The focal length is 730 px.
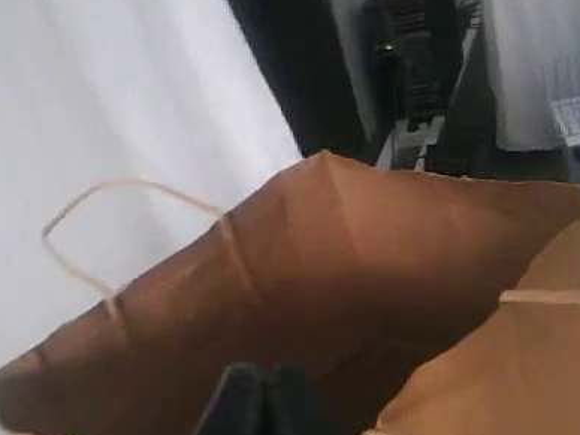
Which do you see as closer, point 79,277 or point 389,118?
point 79,277

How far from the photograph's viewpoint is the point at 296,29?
2.385 m

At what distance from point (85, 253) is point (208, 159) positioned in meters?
0.206

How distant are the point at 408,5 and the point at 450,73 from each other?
14.87 inches

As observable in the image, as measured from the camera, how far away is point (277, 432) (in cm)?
9.3

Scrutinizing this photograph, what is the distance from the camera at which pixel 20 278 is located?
617 mm

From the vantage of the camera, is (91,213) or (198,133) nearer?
(91,213)

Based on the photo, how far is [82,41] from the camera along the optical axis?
0.697 metres

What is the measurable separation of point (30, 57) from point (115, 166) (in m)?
0.140

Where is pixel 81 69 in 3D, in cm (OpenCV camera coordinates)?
(-20.1, -14.2, 70.1)

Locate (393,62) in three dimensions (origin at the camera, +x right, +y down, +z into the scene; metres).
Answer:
(0.368, -0.553, 2.645)

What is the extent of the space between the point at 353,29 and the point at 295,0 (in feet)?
0.783

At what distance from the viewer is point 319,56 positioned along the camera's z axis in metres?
2.428

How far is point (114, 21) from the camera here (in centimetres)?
71.6

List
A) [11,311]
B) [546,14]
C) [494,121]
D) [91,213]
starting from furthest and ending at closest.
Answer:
1. [494,121]
2. [546,14]
3. [91,213]
4. [11,311]

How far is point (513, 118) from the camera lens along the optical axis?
2290 millimetres

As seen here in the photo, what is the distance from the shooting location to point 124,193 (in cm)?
75.0
